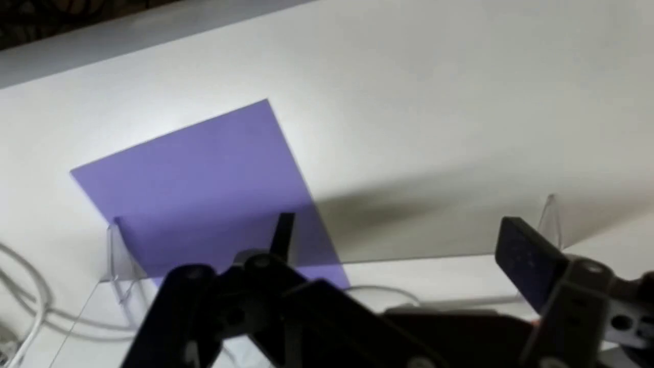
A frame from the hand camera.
At what distance from the camera does the purple sheet near (204, 174) appear, in mm?

473mm.

What's the distance to the surface at (313, 112) from the camera position, in mm?

456mm.

how far past the surface at (343, 66) is the surface at (463, 221), depth-wise
(in mm)

119mm.

